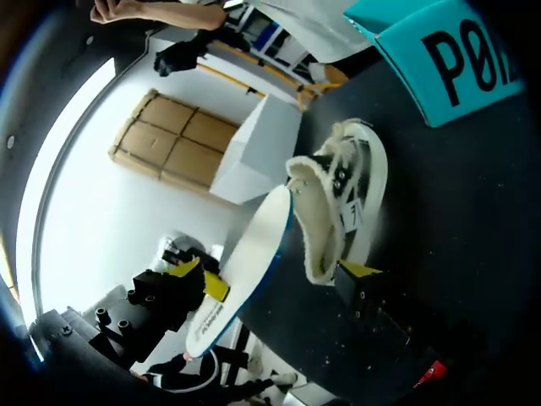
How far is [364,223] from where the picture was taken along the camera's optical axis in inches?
7.82

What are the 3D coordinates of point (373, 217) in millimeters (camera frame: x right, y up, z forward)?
(135, -23, 205)

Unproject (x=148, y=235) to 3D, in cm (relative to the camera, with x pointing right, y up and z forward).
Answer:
(-101.5, -29.6, 122.5)

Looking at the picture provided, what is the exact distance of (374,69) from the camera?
0.298m

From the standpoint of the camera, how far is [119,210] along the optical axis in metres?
1.125

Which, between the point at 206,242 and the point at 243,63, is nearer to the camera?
the point at 206,242

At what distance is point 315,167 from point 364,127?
137mm

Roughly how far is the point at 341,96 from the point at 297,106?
1869 millimetres

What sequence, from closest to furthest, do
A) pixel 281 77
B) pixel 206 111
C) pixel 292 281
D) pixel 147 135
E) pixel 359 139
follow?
1. pixel 359 139
2. pixel 292 281
3. pixel 147 135
4. pixel 206 111
5. pixel 281 77

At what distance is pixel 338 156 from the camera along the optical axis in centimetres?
20.5

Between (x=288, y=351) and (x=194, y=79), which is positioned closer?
(x=288, y=351)

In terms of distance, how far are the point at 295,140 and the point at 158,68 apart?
5.446ft

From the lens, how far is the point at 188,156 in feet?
4.551

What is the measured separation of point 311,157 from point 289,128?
0.358m

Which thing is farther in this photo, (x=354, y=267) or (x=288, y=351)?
(x=288, y=351)

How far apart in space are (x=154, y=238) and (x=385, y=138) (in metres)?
1.592

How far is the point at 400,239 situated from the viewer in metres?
0.171

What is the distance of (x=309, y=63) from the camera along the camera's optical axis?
5.988ft

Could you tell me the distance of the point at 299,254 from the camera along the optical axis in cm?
32.6

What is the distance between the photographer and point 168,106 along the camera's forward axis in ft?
4.482

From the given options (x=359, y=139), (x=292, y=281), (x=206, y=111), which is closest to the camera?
(x=359, y=139)

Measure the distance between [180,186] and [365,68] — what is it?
4.826 feet

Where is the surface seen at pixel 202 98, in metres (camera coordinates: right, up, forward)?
(-0.745, 1.124, 1.650)
